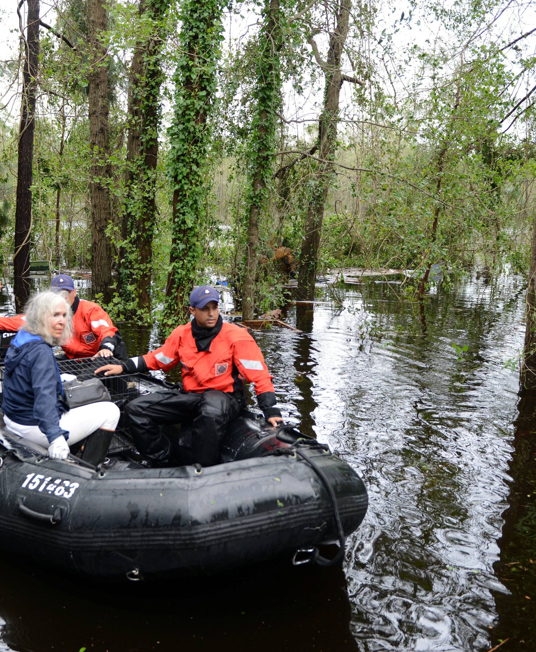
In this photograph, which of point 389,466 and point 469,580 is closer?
point 469,580

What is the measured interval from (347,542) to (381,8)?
8.23m

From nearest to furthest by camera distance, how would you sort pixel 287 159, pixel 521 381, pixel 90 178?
pixel 521 381
pixel 90 178
pixel 287 159

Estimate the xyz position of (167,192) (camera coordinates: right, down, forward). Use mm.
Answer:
(-1679, -2238, 9555)

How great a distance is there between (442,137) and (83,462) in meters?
8.64

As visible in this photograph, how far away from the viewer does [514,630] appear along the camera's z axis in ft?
9.52

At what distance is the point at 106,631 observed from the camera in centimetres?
285

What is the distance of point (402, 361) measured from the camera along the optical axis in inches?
340

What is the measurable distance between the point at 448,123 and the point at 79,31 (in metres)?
8.26

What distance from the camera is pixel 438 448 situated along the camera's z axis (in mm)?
5273

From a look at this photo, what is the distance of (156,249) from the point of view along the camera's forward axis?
10.8m

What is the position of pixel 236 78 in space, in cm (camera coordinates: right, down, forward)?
(-53, -415, 954)

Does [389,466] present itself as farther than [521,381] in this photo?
No

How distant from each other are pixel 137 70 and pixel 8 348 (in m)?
8.45

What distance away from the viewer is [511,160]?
33.8 ft

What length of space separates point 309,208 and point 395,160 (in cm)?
438

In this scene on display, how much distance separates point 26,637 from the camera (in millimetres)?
2783

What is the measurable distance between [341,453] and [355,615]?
7.02 ft

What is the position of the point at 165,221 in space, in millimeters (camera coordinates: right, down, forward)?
(-1830, -1868, 10219)

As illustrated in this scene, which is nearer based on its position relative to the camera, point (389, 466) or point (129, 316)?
point (389, 466)

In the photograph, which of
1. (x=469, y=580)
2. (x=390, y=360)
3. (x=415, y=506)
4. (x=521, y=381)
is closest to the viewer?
(x=469, y=580)

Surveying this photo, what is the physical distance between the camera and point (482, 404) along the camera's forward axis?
6.61 m

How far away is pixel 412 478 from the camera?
4629mm
